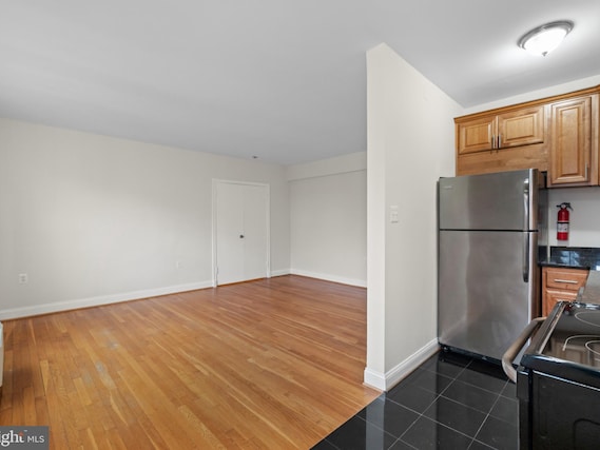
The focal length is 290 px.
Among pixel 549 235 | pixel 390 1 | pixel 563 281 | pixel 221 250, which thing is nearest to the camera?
pixel 390 1

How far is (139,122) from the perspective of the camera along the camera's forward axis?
12.4ft

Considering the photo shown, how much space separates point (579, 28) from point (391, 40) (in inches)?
46.4

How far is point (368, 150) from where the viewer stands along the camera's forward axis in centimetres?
215

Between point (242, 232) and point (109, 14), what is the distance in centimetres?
427

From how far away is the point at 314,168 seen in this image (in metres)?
5.99

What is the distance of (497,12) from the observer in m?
1.67

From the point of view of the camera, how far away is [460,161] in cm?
286

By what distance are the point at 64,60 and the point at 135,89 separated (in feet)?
1.82

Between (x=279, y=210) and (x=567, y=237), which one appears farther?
(x=279, y=210)

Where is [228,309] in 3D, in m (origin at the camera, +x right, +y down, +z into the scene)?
(-0.98, 1.17, 4.05)

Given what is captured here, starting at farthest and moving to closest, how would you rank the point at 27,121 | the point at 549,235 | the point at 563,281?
the point at 27,121
the point at 549,235
the point at 563,281

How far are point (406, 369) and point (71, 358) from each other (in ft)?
9.46

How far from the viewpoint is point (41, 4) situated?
5.75 ft

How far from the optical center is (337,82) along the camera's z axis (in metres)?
2.63

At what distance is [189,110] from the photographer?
3.35 metres

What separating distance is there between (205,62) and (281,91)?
745 mm

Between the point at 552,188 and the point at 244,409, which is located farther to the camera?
the point at 552,188

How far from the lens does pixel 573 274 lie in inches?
83.3

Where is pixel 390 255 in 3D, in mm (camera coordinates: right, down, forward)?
(673, 226, 2101)

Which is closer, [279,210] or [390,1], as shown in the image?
[390,1]

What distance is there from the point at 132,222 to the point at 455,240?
175 inches

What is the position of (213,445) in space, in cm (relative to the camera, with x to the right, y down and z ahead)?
(-47, 120, 160)
